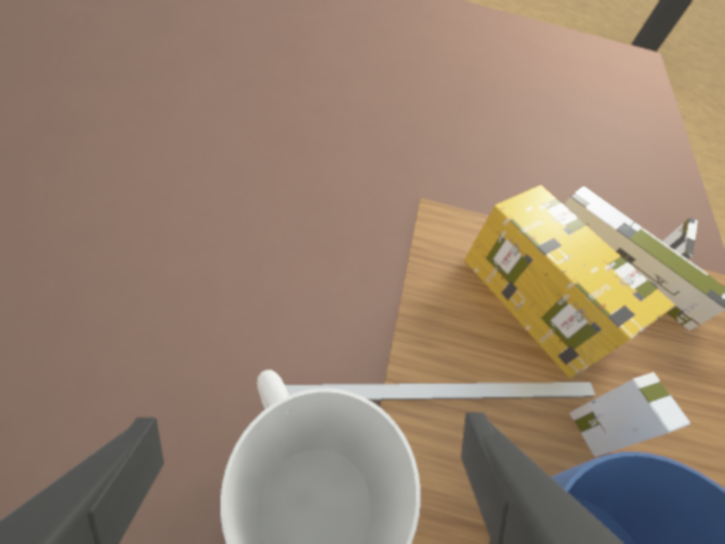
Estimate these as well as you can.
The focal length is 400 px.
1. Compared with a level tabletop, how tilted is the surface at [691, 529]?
roughly 86°
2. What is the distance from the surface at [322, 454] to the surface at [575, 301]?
roughly 19.7 cm
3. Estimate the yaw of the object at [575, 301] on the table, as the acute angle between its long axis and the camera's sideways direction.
roughly 58°
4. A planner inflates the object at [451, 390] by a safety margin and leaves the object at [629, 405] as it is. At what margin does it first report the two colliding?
roughly 0.7 cm
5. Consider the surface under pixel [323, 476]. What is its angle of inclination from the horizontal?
roughly 0°
